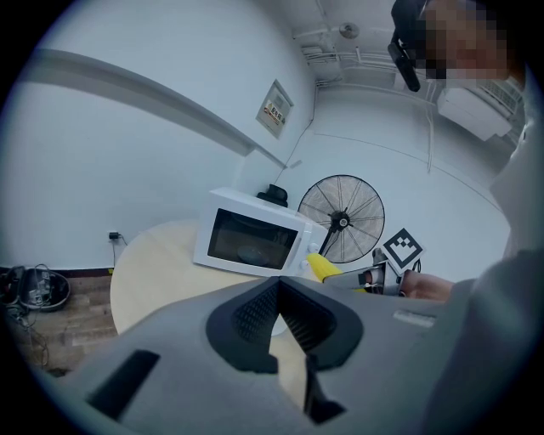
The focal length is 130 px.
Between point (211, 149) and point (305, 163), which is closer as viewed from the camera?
point (211, 149)

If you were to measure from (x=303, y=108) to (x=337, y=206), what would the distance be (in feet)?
5.01

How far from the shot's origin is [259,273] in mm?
438

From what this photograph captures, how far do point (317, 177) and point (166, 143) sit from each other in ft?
5.44

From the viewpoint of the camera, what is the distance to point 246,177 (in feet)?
4.58

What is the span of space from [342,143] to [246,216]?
69.61 inches

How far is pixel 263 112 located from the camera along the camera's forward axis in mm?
1099

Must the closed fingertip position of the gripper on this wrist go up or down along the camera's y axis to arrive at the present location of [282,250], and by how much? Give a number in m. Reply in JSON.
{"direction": "down", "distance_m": 0.069}

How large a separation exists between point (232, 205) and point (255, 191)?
124.2 centimetres

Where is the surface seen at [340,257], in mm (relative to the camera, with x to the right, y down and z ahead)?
(600, 375, 1056)

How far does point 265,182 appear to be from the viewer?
162.7 cm

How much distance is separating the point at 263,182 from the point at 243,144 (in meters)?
0.51

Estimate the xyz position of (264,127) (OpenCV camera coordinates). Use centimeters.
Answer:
(-9.7, -92.3, 119.3)

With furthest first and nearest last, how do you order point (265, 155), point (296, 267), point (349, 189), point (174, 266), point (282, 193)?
point (282, 193) → point (265, 155) → point (349, 189) → point (296, 267) → point (174, 266)

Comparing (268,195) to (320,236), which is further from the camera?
(268,195)

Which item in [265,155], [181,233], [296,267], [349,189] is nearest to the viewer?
[296,267]

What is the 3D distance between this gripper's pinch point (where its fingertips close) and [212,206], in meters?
0.31

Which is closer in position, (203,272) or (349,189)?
(203,272)

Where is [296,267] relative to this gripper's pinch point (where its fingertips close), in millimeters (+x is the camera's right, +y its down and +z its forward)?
(76, 143, 354)

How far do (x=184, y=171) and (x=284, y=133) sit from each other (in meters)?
1.22

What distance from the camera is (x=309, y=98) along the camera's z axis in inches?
59.08

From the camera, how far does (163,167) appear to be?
772 mm

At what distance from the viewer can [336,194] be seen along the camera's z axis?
1029mm

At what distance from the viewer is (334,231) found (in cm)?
109.9

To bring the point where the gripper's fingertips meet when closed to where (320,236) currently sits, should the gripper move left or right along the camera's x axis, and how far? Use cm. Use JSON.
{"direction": "right", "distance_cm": 17.0}

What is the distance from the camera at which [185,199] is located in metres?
1.01

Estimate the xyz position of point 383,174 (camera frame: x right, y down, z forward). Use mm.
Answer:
(1304, -489, 1215)
